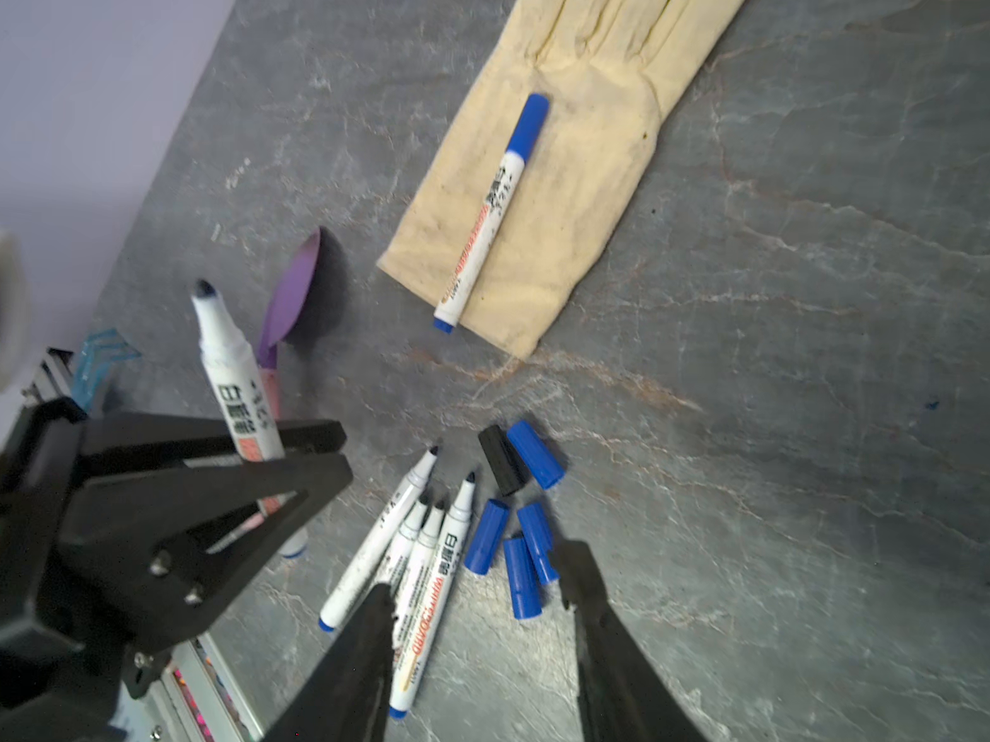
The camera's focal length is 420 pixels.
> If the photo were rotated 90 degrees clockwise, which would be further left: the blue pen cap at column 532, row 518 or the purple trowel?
the blue pen cap
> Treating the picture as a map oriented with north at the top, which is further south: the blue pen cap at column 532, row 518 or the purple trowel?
the blue pen cap
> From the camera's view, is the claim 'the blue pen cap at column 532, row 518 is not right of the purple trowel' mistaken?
yes
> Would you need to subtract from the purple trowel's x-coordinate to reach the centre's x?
no
